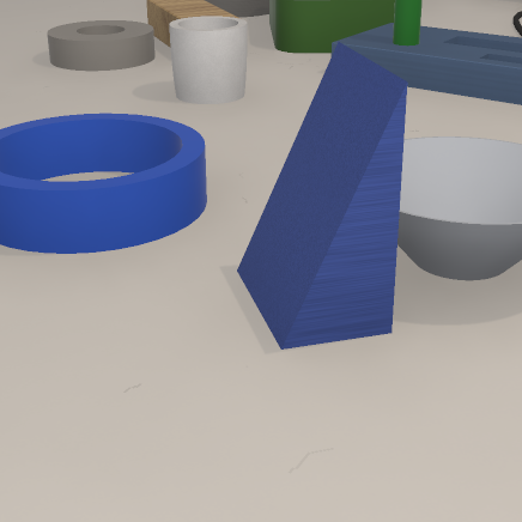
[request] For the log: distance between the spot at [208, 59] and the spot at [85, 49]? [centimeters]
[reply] 11.6cm
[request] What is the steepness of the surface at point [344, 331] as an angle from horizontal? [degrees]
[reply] 90 deg
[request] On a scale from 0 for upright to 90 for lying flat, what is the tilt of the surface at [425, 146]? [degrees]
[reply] 34 deg
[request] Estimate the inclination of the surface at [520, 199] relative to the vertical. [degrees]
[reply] 40 deg
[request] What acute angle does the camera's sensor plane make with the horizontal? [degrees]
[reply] 64 deg
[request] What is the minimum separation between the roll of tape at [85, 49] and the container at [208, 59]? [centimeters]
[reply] 6.6cm
